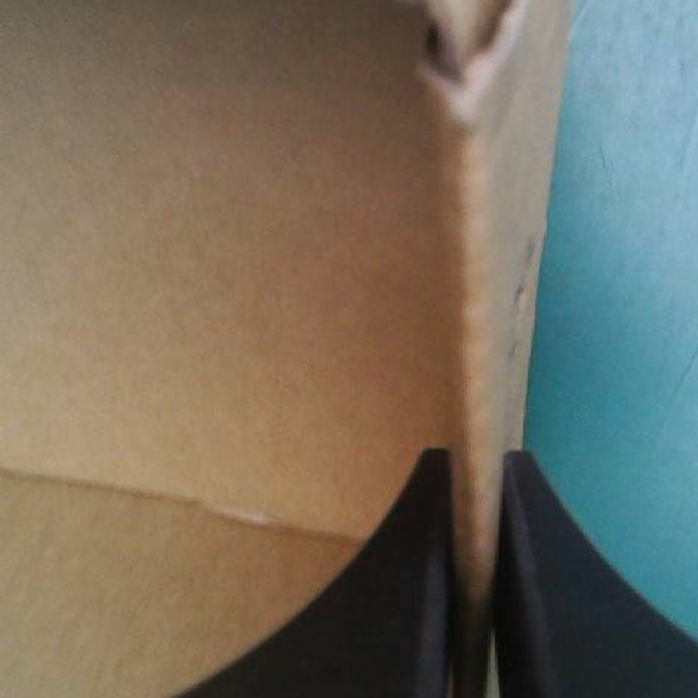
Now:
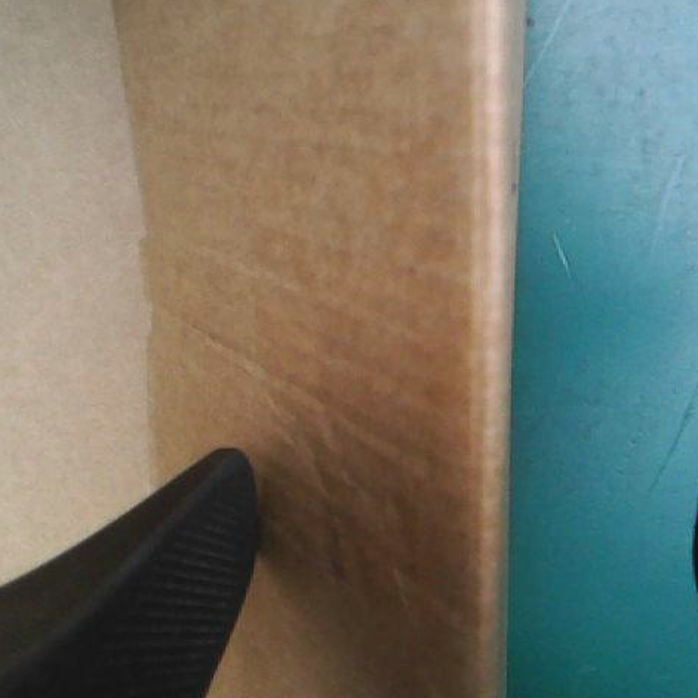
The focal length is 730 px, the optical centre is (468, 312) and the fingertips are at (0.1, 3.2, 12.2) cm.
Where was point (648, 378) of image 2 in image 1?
[678, 282]
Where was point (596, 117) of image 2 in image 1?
[643, 40]
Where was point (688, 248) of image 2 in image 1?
out of view
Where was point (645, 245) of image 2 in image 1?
[679, 158]
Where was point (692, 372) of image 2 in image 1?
out of view
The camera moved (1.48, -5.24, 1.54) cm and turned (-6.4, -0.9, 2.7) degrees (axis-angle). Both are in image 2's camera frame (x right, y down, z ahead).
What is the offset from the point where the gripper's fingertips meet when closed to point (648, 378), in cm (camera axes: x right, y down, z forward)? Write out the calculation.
Same point in image 1: (678, 282)
Lens distortion: small
With the camera's turn undone = (678, 282) rotated by (6.4, 0.9, -2.7) degrees = (689, 189)
Disparity in y = 189 - 378 = -189 px
Pixels from centre = 189 - 312 = -123 px
Depth = (focal length * move down - pixels from centre * move ahead) / disparity = (730 * (-5.24) - (-123) * 1.54) / (-189) = (-3825.2 - (-189.42)) / (-189) = -3635.78 / (-189) = 19.2 cm
Right of the camera = (x - centre x) * depth / focal length = (648 - 468) * 19.2 / 730 = 4.7 cm
Down from the camera = (y - centre y) * depth / focal length = (378 - 312) * 19.2 / 730 = 1.7 cm
From the fingertips = (right, down, depth) - fingertips = (4.7, 1.7, 19.2) - (0.1, 3.2, 12.2) = (4.6, -1.5, 7.0) cm
If I closed now, would that point be between the fingertips? no
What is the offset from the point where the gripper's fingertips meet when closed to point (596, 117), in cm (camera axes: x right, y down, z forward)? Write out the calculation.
Same point in image 1: (643, 40)
Lens distortion: small
With the camera's turn undone = (643, 40) rotated by (6.4, 0.9, -2.7) degrees = (649, -67)
Disparity in y = -67 - 117 = -184 px
Pixels from centre = -67 - 312 = -379 px
Depth = (focal length * move down - pixels from centre * move ahead) / disparity = (730 * (-5.24) - (-379) * 1.54) / (-184) = (-3825.2 - (-583.66)) / (-184) = -3241.54 / (-184) = 17.6 cm
Right of the camera = (x - centre x) * depth / focal length = (596 - 468) * 17.6 / 730 = 3.1 cm
Down from the camera = (y - centre y) * depth / focal length = (117 - 312) * 17.6 / 730 = -4.7 cm
From the fingertips = (right, down, depth) - fingertips = (3.1, -4.7, 17.6) - (0.1, 3.2, 12.2) = (3.0, -7.9, 5.4) cm
If I closed now, would that point be between the fingertips? no
